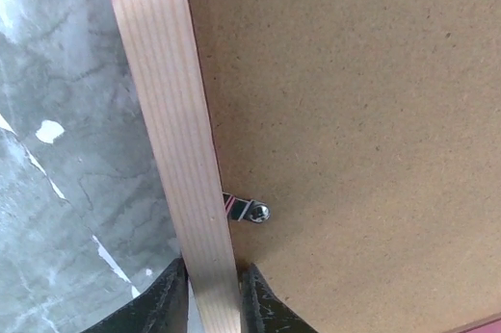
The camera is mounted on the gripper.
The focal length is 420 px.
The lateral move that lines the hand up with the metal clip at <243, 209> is 0.9 cm to the right.
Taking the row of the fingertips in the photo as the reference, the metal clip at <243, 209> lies above it.
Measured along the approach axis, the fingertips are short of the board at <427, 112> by 3.4 cm.
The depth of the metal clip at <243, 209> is 13.9 cm.
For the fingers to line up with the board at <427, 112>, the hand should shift 6.9 cm to the right.
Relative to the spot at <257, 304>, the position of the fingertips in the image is higher.
